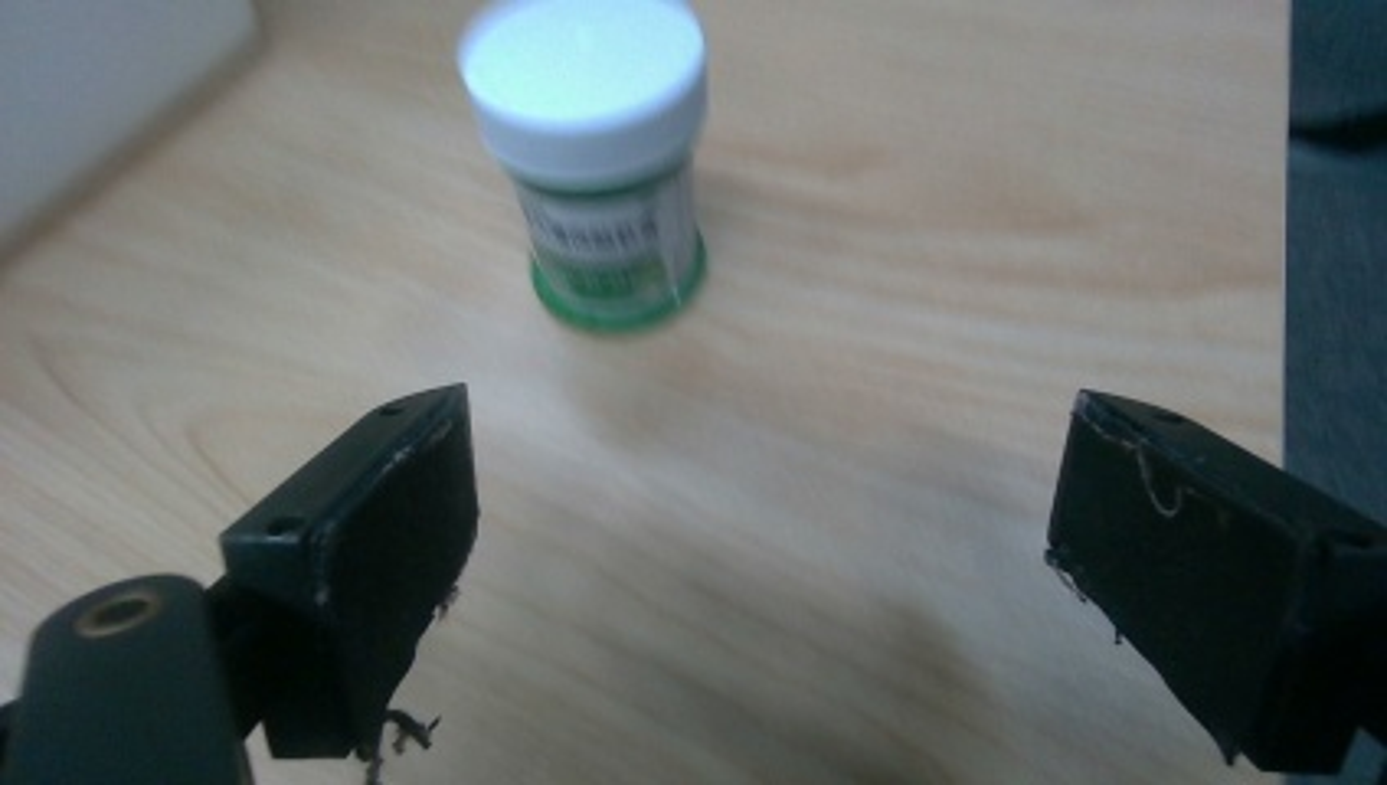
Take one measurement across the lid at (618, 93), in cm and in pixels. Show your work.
Actual span ≈ 3.8 cm
Edge pixels: (469, 93), (704, 93)
Span in pixels = 704 − 469 = 235 px
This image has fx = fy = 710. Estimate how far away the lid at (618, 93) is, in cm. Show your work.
Depth = focal length × actual span ÷ span in pixels = 710 × 3.8 ÷ 235 = 11.5 cm
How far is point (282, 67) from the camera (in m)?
0.208
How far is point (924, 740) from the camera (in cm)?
11.0
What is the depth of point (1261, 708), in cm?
6.4
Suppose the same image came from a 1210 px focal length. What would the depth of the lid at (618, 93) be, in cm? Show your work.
Depth = focal length × actual span ÷ span in pixels = 1210 × 3.8 ÷ 235 = 19.6 cm
